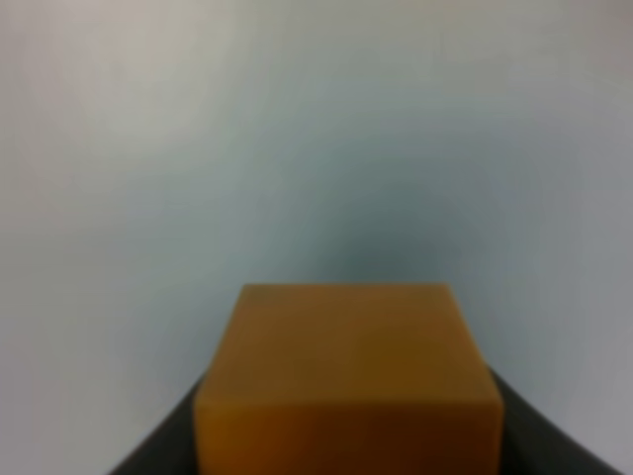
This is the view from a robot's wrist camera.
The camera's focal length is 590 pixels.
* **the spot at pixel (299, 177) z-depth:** 25.0 cm
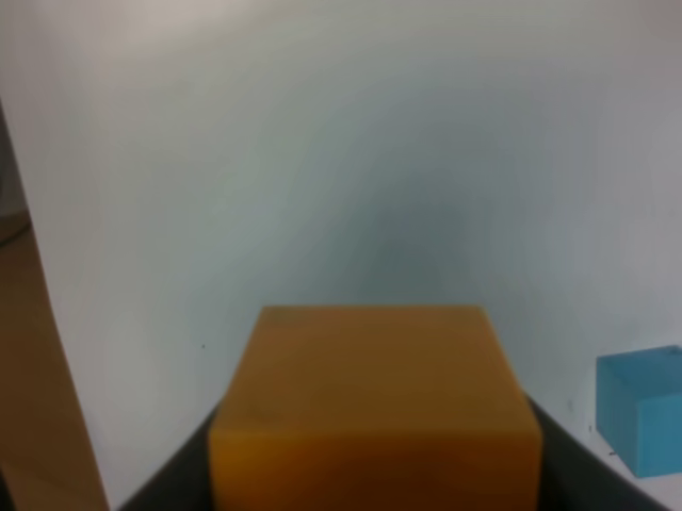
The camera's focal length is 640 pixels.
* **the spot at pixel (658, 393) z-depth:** 26.4 cm
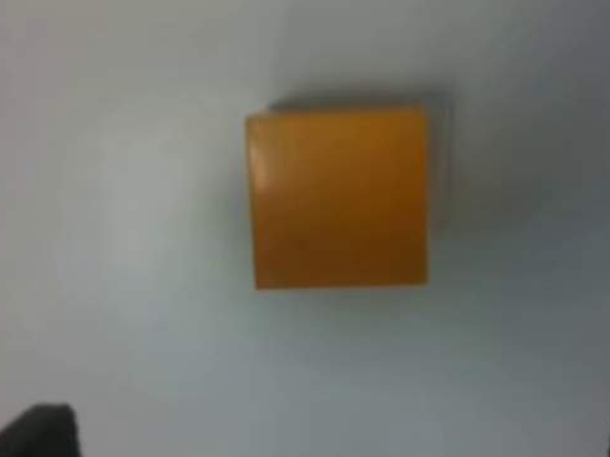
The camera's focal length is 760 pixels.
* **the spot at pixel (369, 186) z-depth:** 16.7 cm
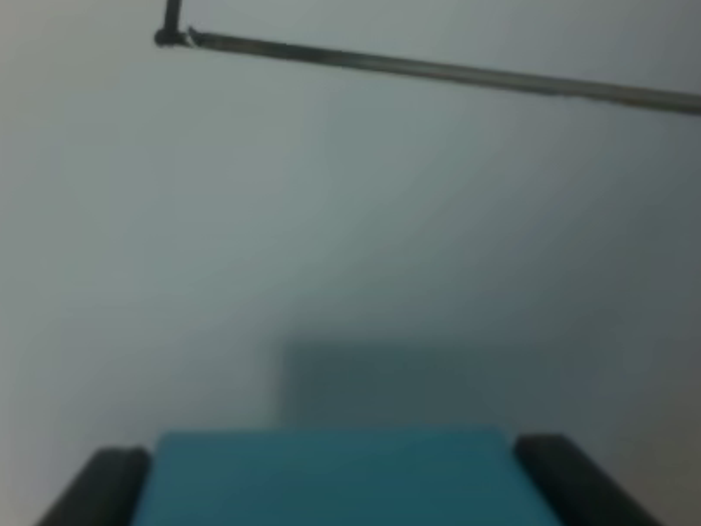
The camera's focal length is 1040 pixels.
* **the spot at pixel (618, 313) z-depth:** 16.8 cm
